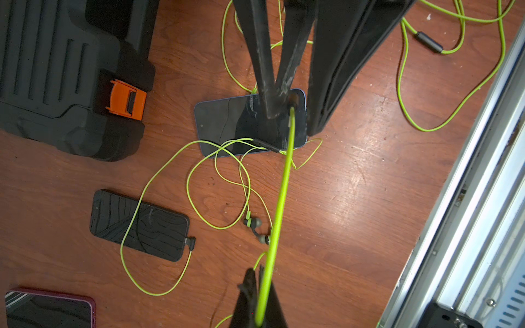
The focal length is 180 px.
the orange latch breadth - 4 centimetres
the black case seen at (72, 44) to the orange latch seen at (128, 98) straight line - 7 centimetres
